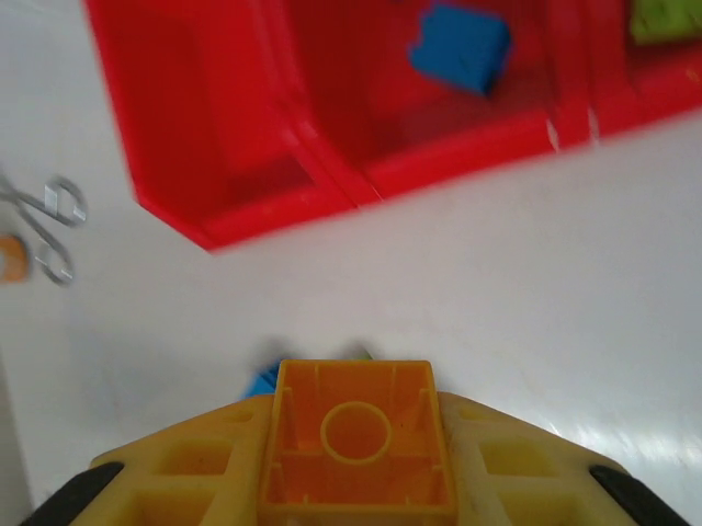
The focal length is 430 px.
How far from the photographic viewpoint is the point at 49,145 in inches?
16.14

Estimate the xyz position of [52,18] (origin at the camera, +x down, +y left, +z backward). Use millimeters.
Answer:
(-218, 264, -380)

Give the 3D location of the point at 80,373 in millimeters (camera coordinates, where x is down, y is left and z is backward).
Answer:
(115, 280, -445)

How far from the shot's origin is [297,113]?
0.20 m

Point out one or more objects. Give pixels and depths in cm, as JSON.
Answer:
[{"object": "orange-yellow brick", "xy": [353, 433], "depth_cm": 8.2}, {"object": "lime green brick", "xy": [664, 20], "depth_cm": 18.7}, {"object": "blue brick", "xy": [461, 46], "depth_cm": 21.0}]

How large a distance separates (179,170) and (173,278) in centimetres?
12.5

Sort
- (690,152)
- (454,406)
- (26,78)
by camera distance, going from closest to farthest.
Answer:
(454,406) → (690,152) → (26,78)

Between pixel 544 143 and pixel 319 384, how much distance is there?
6.58 inches

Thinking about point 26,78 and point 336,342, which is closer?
point 336,342

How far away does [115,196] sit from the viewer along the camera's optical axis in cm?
38.0

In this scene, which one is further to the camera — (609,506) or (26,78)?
(26,78)

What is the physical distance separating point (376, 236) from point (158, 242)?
0.20m

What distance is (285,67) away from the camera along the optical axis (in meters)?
0.20

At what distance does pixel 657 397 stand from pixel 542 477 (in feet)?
0.70

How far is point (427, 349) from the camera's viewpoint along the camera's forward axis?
275 millimetres

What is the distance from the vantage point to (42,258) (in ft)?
1.46

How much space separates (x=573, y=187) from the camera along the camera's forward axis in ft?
0.74

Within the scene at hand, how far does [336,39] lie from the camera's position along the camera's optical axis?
236mm
